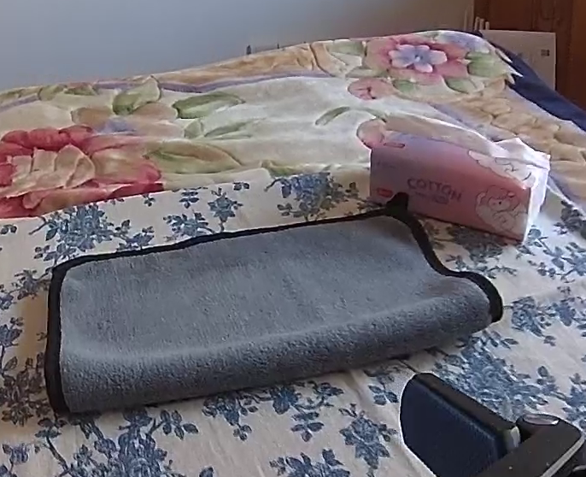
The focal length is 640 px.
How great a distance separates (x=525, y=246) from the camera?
536 mm

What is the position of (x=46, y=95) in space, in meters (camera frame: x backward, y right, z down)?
(-0.907, -0.374, -0.221)

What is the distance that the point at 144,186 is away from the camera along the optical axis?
0.652m

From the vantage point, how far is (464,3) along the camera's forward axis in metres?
1.907

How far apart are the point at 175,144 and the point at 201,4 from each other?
1.025 metres

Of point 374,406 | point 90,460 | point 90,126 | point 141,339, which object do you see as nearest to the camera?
point 90,460

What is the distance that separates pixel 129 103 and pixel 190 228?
40.8cm

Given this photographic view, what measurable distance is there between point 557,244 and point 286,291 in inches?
10.08

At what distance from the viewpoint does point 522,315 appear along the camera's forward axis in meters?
0.442

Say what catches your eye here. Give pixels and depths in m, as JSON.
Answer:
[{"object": "floral bedspread", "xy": [42, 171], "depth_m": 0.729}, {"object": "pink tissue box", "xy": [460, 188], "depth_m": 0.546}, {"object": "grey towel", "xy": [264, 308], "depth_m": 0.440}]

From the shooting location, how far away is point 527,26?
1.697m

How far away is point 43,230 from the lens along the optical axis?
557mm

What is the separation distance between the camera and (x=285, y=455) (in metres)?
0.334

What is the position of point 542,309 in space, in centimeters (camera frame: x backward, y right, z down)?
(-44.7, 18.7, 5.2)

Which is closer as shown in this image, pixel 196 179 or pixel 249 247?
pixel 249 247

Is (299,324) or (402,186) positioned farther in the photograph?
(402,186)

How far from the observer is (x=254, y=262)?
494 mm

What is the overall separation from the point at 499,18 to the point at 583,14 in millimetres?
384
